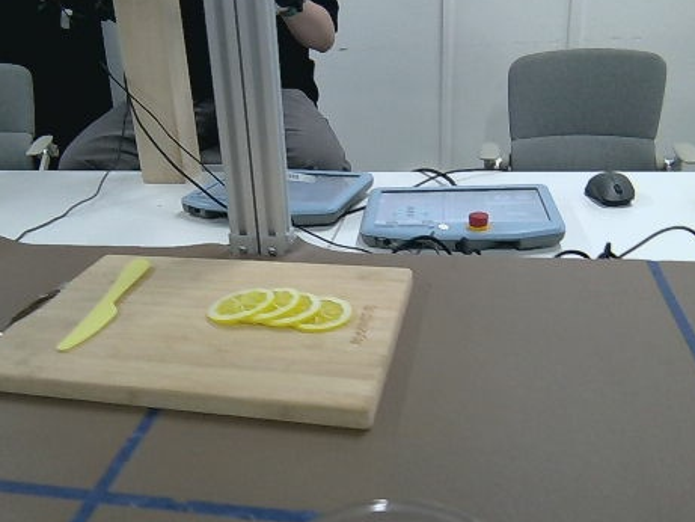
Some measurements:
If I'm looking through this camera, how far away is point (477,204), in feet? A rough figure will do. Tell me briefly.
4 ft from the camera.
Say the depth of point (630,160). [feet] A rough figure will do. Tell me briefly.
It's 7 ft away.
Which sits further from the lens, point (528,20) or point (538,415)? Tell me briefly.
It's point (528,20).
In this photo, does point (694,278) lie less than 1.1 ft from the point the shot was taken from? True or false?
false
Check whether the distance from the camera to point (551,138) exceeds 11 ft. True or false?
false
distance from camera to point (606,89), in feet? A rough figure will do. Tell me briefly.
7 ft or so.
